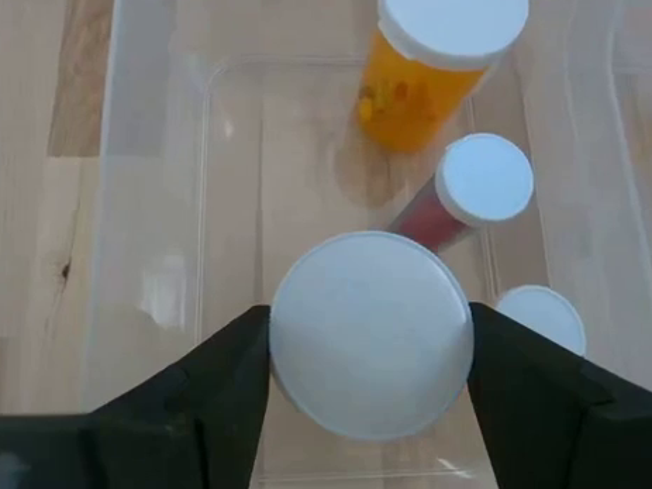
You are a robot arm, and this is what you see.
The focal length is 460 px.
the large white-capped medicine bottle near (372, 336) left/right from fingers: 0.4 cm right
